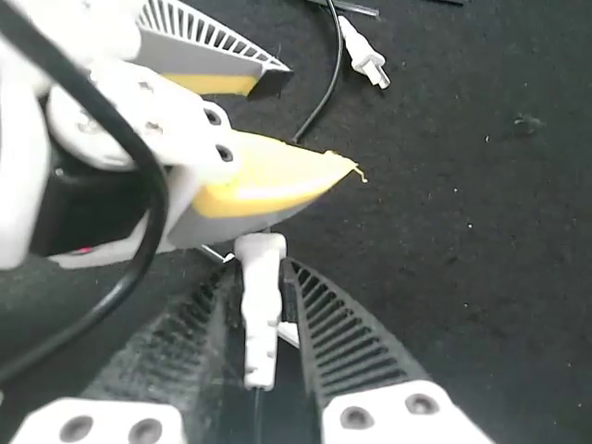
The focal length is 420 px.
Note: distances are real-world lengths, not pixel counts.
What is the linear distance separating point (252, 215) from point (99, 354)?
129 mm

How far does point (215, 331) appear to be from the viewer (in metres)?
0.10

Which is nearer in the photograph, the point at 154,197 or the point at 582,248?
the point at 154,197

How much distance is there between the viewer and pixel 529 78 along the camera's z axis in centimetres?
28.3

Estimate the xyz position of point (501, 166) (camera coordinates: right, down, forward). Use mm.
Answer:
(127, -29, 253)

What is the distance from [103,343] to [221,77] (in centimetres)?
13.1

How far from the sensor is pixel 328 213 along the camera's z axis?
0.23 m

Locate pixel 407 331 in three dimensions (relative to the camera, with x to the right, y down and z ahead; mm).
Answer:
(58, 58, 210)

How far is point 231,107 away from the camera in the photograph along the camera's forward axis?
0.24m

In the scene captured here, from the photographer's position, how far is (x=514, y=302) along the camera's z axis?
0.22 m

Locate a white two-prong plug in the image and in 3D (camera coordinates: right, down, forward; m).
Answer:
(259, 310), at (-0.008, 0.026, 0.113)

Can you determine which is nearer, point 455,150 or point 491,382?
point 491,382

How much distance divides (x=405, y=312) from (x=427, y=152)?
3.83 inches

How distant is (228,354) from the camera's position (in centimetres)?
9.8

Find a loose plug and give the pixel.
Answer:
[363, 57]

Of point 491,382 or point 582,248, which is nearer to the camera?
point 491,382

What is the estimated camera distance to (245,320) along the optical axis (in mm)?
112

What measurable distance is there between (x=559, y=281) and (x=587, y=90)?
145 mm

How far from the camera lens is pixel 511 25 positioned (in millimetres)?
299
